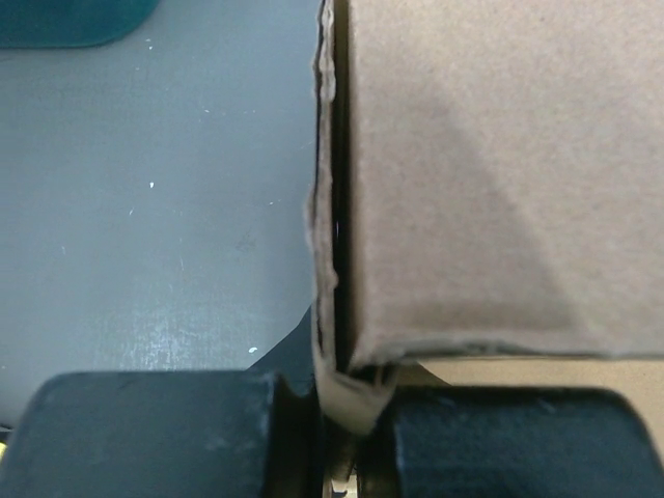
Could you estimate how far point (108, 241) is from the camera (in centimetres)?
21.8

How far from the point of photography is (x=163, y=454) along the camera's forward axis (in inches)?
1.19

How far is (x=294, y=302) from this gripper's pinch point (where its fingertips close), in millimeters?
68

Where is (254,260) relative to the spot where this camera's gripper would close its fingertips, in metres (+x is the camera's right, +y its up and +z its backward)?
(-0.045, 0.013, -0.067)

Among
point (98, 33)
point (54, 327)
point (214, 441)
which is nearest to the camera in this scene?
point (214, 441)

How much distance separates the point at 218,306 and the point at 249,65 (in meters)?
0.138

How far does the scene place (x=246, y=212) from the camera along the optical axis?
0.220 m

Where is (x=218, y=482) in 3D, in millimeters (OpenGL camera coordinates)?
(-9, -17, -29)

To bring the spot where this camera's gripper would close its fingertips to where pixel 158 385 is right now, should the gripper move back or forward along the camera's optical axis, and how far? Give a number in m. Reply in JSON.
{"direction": "back", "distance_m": 0.115}

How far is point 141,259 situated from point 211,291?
4.2 centimetres

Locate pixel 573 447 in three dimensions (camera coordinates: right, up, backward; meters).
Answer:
(0.018, -0.015, -0.030)

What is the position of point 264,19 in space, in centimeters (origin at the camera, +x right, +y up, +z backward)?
(-4.3, 13.6, -23.8)

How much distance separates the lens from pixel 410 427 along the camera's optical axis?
0.102 ft

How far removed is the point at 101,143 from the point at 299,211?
0.119 metres

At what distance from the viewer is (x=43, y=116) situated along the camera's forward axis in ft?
0.751

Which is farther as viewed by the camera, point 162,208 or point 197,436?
point 162,208

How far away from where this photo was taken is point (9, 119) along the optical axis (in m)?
0.228

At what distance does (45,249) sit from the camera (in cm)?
21.7

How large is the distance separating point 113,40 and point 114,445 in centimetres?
27.3

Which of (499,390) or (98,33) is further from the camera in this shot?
(98,33)

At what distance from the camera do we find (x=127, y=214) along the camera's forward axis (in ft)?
0.722

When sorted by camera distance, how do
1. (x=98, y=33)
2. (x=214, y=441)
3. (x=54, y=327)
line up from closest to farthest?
(x=214, y=441), (x=54, y=327), (x=98, y=33)

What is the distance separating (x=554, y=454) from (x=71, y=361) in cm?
24.0

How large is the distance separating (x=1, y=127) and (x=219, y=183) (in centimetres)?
13.0

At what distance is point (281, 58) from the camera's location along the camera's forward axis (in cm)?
23.4

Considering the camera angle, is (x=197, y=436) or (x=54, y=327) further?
(x=54, y=327)

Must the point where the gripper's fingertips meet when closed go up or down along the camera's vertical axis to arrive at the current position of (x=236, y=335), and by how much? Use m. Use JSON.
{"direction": "down", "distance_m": 0.025}
